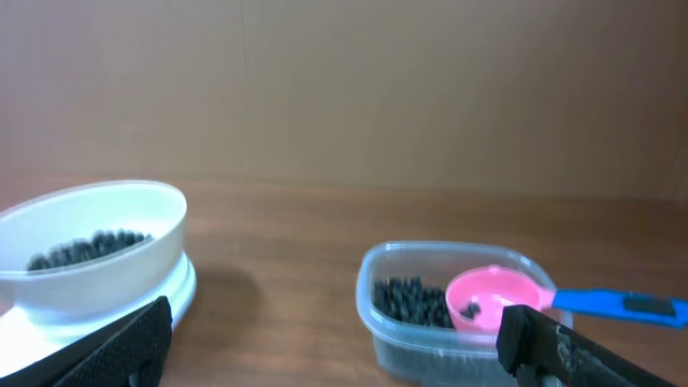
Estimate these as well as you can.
How big a vertical shift, in the tool frame, aims the gripper at the scale @ (x=32, y=340)?
Options: 6 inches up | 6 inches down

6 inches down

What's the distance from the claw tips to the white bowl @ (x=66, y=295)?
Options: 5 inches | 10 inches

10 inches

How far left or right of the fingertips is the pink scoop @ (x=496, y=286)?
Options: 5 inches to the left | 5 inches to the right

5 inches to the right

For alignment with the scale @ (x=32, y=340), what lateral step should the arm take?
Options: 10 inches to the right | 10 inches to the left

10 inches to the left

Robot, how far forward along the tool axis is the scale @ (x=32, y=340) from your fingertips?
Options: 16 inches | 3 inches | 5 inches | 9 inches

5 inches

